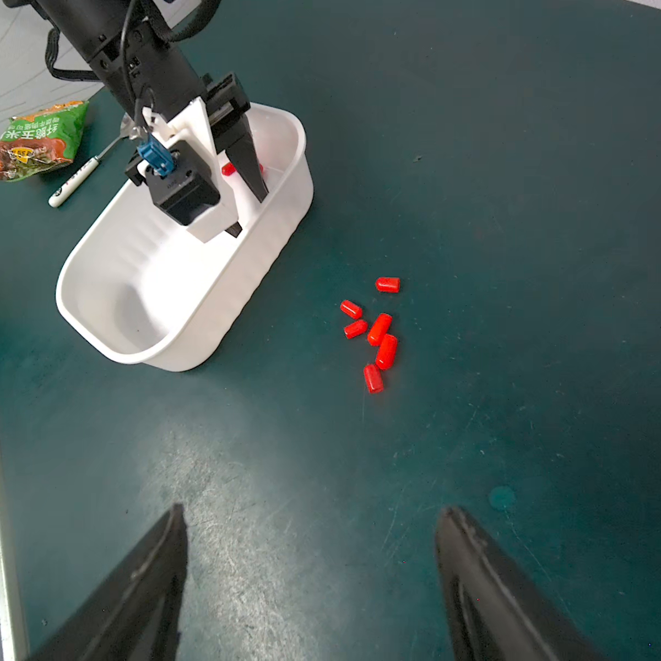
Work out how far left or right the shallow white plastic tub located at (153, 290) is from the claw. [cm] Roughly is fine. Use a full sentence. Compared with the fingertips, the shallow white plastic tub sits off to the side by 16 centimetres to the left.
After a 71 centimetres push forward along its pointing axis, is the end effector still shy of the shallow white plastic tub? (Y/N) N
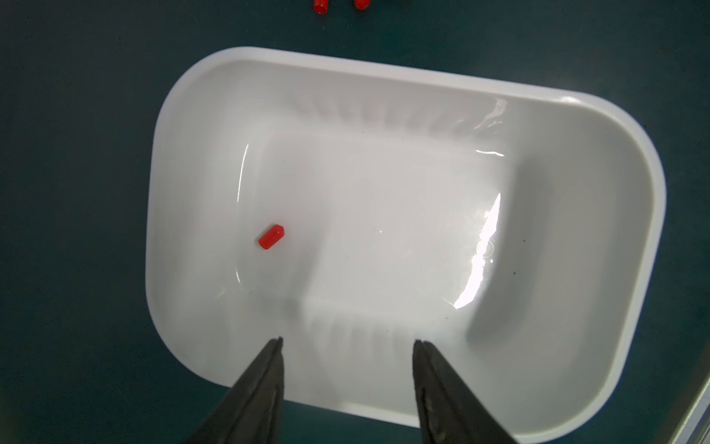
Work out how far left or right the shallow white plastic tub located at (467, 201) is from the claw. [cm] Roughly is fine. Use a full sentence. Compared with the fingertips, the shallow white plastic tub sits off to the side by 8 centimetres to the right.
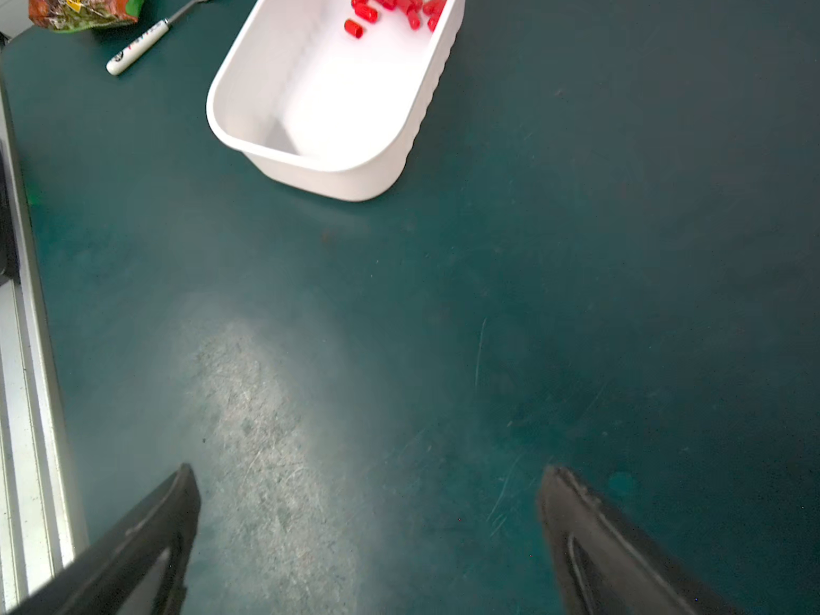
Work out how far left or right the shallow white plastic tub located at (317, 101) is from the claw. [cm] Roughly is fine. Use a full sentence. Compared with the fingertips, the shallow white plastic tub sits off to the side by 5 centimetres to the left.
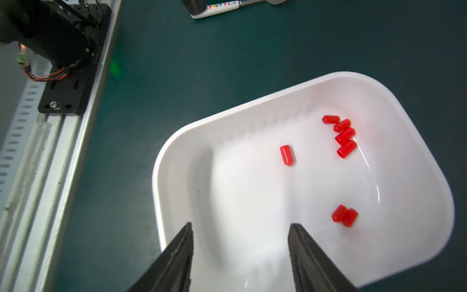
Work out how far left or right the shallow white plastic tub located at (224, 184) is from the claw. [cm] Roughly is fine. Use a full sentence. Compared with the fingertips, the shallow white plastic tub sits off to the side by 2 centimetres to the left.
